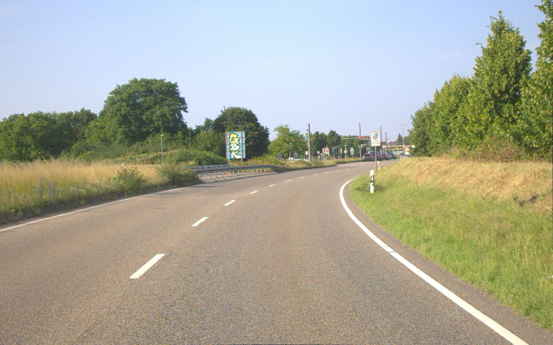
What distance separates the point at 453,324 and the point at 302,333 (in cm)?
148

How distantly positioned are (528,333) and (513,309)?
4.30 ft

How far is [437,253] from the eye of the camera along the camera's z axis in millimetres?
14815

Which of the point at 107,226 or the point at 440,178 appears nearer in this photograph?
the point at 107,226

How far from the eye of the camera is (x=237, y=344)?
7.86m

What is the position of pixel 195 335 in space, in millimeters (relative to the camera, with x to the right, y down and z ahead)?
(-674, 1412, 8396)

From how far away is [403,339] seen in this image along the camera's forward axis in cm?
833

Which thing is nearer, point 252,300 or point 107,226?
point 252,300

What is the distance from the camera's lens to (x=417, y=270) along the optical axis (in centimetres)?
1329

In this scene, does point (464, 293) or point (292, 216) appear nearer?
point (464, 293)

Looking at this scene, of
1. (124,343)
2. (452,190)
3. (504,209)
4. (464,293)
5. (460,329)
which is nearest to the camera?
(124,343)

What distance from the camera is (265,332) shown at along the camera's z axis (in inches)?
335

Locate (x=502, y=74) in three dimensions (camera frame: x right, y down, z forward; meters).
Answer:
(8.87, -3.65, 38.44)

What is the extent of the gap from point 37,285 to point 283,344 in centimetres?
435

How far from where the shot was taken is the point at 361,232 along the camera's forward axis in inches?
774

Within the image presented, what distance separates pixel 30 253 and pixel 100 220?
7.37m

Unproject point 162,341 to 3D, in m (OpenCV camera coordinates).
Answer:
(-0.92, 1.41, 8.09)

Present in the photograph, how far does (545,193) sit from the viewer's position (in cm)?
1662

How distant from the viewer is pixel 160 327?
339 inches

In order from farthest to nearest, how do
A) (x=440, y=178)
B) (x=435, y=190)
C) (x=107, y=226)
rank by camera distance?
1. (x=440, y=178)
2. (x=435, y=190)
3. (x=107, y=226)

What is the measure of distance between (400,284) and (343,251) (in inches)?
161

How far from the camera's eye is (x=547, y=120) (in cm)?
2392

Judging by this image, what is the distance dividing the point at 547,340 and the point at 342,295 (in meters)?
2.93
